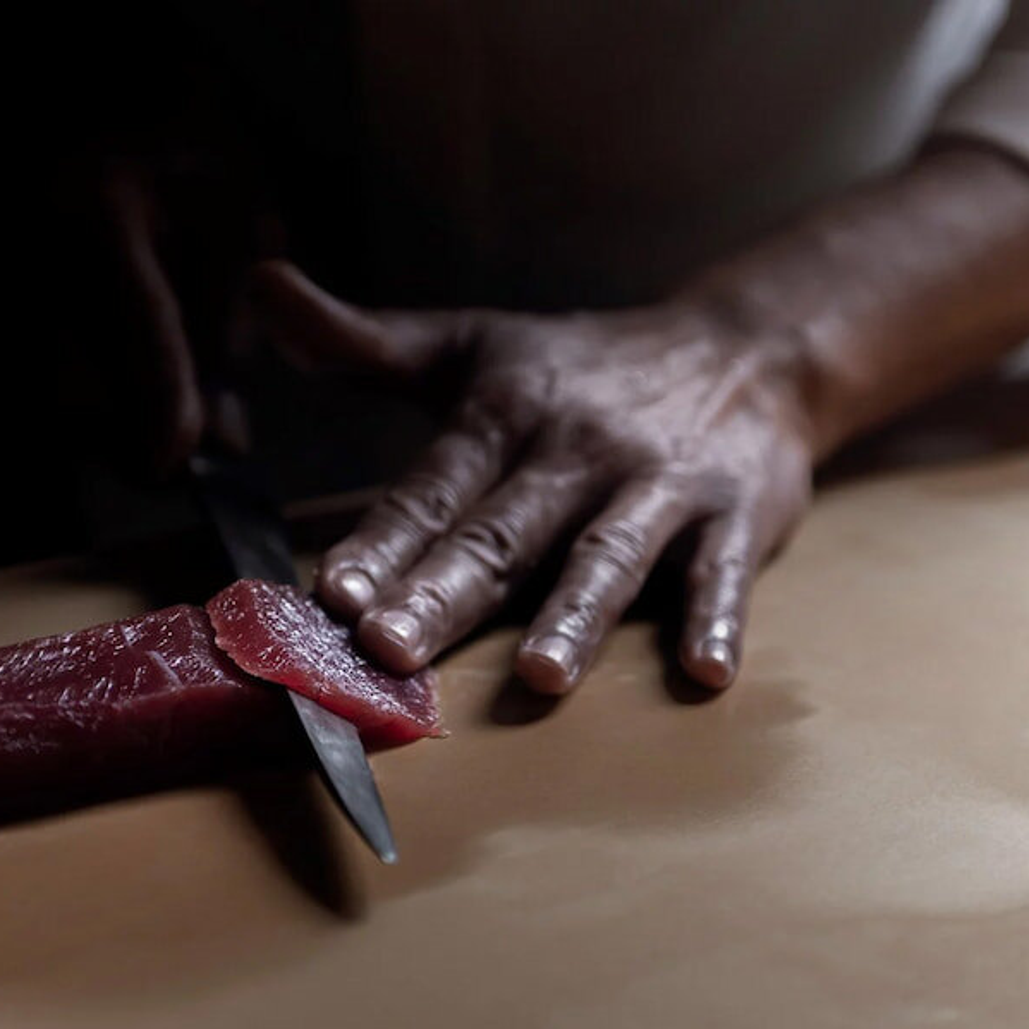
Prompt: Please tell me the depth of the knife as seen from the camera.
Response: 82.1 centimetres.

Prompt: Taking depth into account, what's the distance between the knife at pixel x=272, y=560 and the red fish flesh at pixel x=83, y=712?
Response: 13.8 centimetres.

